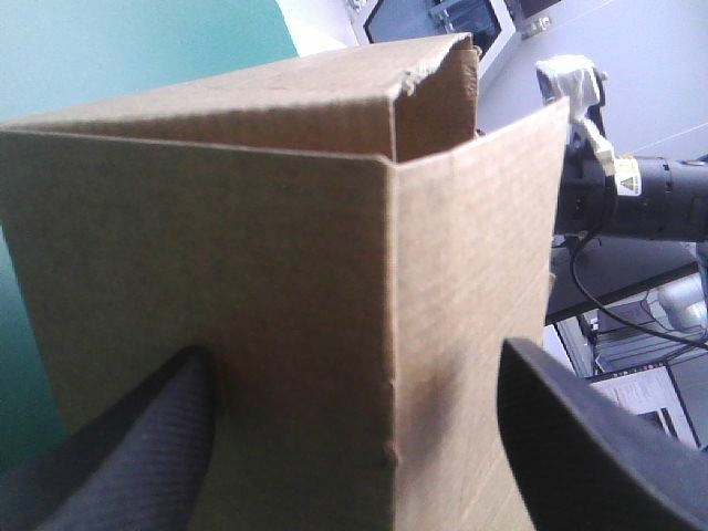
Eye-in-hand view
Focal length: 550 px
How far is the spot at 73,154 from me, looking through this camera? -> The depth is 4.7 in.
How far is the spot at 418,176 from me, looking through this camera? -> The depth is 3.5 in.
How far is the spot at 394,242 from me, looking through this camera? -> The depth is 3.4 in.
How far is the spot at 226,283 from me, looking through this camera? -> The depth is 4.2 in.
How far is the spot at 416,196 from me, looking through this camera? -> The depth is 3.5 in.
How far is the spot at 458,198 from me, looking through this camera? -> The depth is 4.1 in.
